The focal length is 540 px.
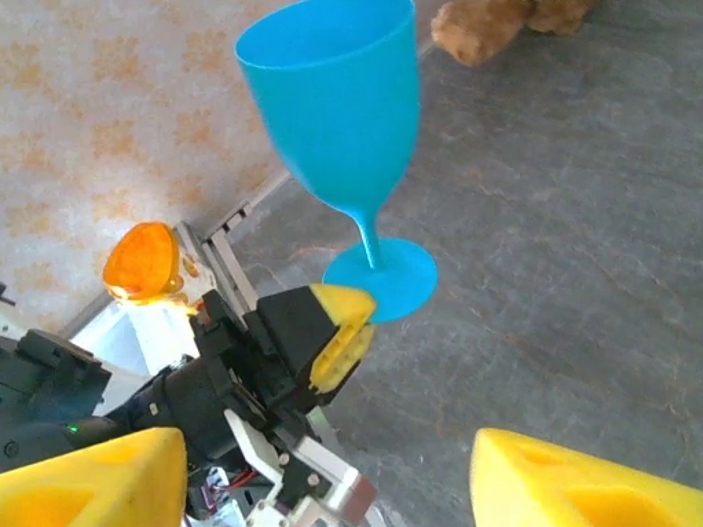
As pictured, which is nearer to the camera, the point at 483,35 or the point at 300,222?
the point at 483,35

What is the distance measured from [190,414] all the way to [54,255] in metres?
0.48

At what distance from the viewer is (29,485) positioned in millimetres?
70

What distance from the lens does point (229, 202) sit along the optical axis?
0.74 metres

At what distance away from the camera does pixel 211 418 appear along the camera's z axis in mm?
290

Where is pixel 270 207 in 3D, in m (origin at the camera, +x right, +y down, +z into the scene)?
(-0.102, -0.071, 0.668)

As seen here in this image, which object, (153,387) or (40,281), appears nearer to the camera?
(153,387)

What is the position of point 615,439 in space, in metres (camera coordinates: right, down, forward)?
(0.202, 0.135, 0.421)

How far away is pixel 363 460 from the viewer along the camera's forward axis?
49.9 cm

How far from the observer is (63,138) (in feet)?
1.85

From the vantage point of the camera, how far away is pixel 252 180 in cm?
73.1

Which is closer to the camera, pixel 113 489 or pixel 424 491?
pixel 113 489

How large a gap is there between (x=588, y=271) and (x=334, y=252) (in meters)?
0.26

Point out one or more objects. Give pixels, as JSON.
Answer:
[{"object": "glass", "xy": [336, 106]}]

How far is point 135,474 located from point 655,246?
0.48 meters

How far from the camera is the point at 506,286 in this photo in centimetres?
50.1

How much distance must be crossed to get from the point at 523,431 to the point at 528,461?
40.5 cm

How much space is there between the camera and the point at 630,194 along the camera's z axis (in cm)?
48.4
